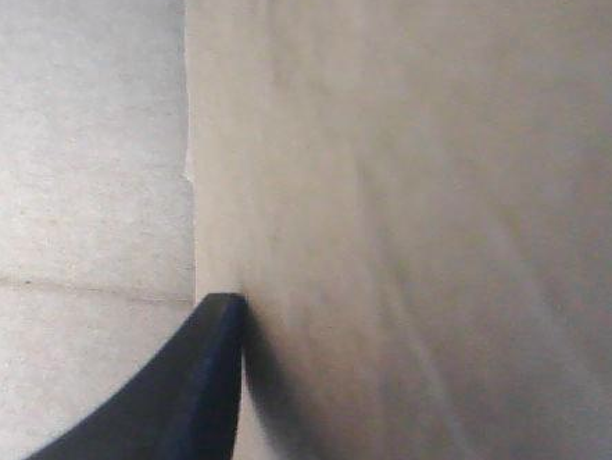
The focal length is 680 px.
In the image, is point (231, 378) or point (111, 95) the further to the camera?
point (111, 95)

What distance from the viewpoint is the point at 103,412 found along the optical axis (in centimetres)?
8.3

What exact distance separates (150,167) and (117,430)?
13.6 centimetres

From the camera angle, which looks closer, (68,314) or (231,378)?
(231,378)

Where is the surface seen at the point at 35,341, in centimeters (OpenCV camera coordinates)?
(-7.8, 3.2, 20.5)

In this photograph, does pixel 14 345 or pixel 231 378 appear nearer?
pixel 231 378

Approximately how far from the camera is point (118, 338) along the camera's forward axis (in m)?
0.203

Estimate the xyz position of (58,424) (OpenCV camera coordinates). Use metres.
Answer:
(-0.070, 0.055, 0.203)

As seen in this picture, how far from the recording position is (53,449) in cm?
7.5

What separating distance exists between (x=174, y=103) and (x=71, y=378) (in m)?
0.085

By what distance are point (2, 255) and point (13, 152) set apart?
3.1 centimetres

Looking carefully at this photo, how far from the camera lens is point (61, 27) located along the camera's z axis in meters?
0.209

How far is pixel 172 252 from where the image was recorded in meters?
0.204

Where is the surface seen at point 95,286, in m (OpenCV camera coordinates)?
(-0.062, 0.016, 0.204)

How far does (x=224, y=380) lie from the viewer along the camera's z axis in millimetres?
102

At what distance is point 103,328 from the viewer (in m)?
0.204

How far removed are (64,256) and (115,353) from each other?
32 mm

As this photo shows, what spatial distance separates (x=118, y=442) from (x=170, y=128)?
5.60 inches

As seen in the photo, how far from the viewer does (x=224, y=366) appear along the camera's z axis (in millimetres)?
101

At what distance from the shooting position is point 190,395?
0.087m
